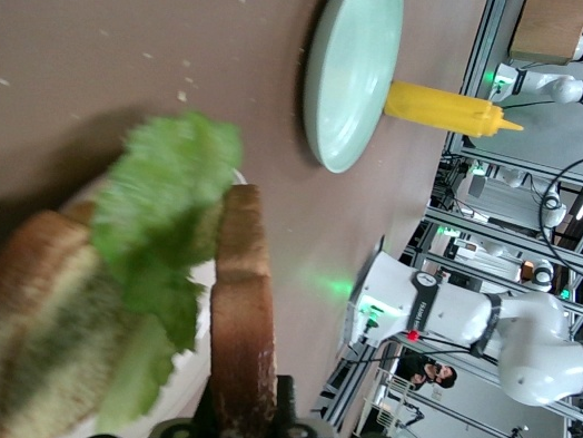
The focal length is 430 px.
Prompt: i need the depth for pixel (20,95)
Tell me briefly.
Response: The estimated depth of pixel (20,95) from the camera is 17.2cm.

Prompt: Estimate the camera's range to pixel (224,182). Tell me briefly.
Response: From where the picture was taken, pixel (224,182) is about 20.4cm away.

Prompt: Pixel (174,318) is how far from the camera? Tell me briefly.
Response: Pixel (174,318) sits 16.6cm from the camera.

